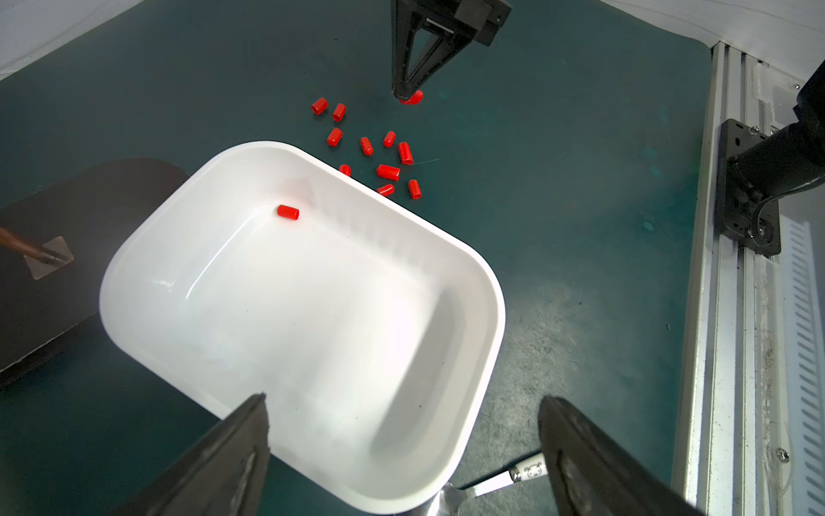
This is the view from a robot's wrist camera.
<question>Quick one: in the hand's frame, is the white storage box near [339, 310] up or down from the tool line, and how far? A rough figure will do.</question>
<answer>down 7cm</answer>
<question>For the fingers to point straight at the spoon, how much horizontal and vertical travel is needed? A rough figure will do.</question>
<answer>right 9cm and down 15cm</answer>
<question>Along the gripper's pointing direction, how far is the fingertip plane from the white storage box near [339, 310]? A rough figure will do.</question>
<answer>14cm</answer>
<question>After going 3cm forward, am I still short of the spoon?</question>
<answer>yes</answer>
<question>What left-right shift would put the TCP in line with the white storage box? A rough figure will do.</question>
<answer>left 6cm</answer>
